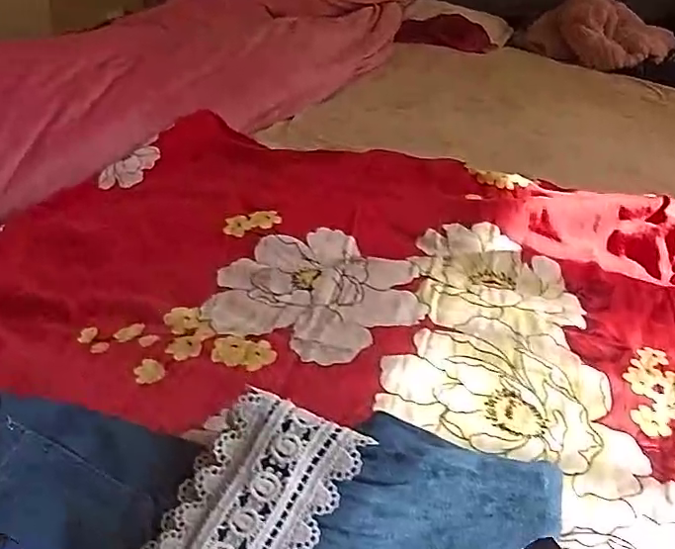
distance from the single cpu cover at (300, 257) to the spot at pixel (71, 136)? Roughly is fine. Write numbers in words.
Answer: no single cpu cover visible
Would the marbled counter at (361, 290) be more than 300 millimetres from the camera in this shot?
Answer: not in view
Let me know the depth of the spot at pixel (328, 494). Roughly is fine. Write numbers in words.
Answer: two hundred seventy millimetres
Find a rolled pink blanket and give the pixel.
Answer: (1, 141)
